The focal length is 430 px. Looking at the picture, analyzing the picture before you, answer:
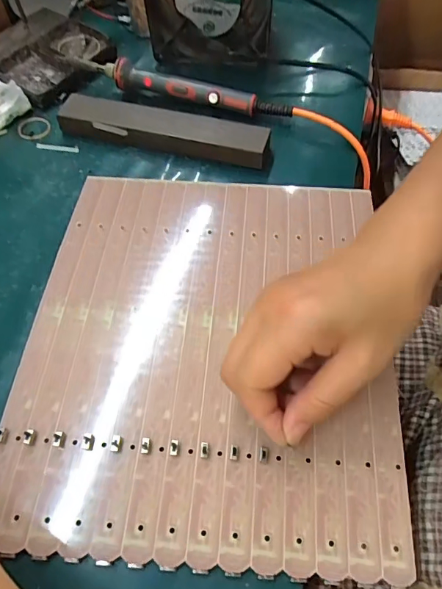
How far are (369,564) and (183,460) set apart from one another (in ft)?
0.37

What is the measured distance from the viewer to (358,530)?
0.726ft

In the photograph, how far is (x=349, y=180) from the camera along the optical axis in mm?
372

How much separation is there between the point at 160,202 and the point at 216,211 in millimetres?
48

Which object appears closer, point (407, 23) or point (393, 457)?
point (393, 457)

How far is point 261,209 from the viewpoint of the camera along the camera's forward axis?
348mm

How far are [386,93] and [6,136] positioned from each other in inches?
26.00

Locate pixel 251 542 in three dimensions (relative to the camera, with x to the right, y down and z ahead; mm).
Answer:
(16, 134, 219)

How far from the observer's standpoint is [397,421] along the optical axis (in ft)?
0.81

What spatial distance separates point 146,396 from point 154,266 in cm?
10.0

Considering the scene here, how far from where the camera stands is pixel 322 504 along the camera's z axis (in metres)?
0.23

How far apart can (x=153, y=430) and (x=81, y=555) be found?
0.07m

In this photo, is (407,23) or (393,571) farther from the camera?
(407,23)

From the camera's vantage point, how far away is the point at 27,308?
0.31 m

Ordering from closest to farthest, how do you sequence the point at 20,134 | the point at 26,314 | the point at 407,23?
the point at 26,314, the point at 20,134, the point at 407,23

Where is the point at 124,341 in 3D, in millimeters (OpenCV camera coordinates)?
(-65, 32, 286)

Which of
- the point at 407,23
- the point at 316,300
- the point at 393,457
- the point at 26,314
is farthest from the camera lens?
the point at 407,23

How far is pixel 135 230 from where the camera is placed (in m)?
0.34

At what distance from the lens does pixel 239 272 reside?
314 millimetres

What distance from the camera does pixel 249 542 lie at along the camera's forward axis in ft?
0.72

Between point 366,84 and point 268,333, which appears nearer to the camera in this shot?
point 268,333

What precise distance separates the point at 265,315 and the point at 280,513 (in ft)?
0.37

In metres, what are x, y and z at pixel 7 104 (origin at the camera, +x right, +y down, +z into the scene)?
(-0.195, -0.172, 0.410)
